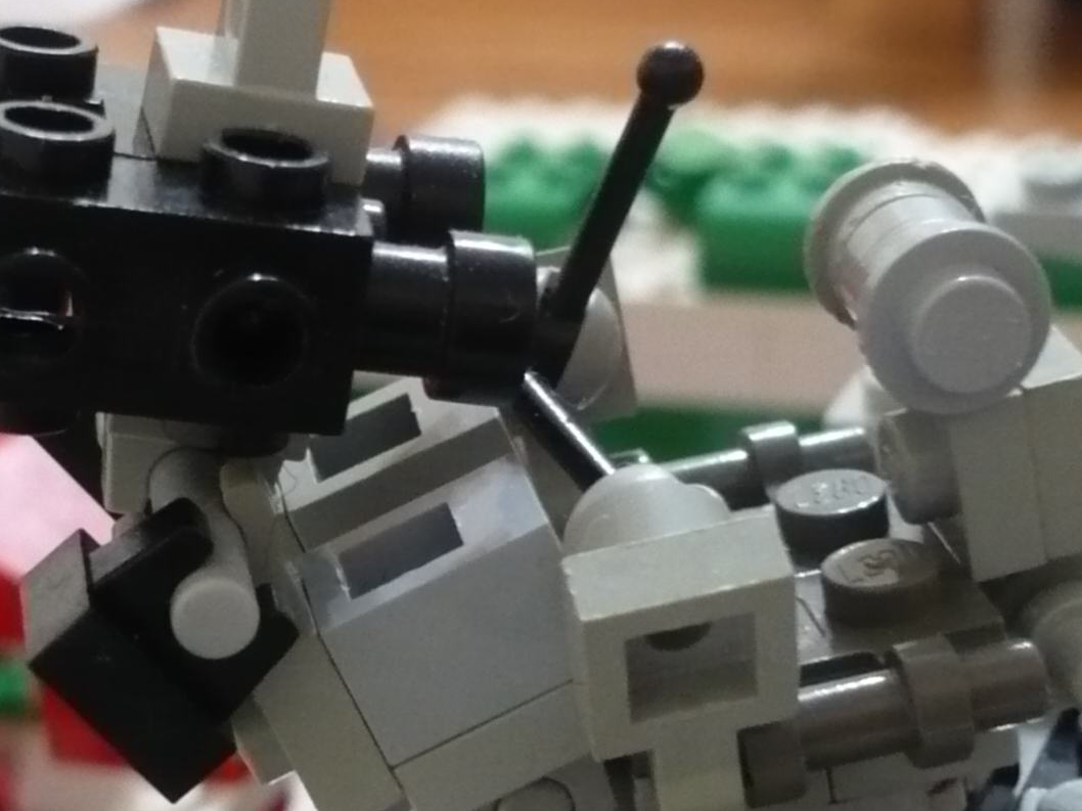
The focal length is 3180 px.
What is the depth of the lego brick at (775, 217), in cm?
37.8
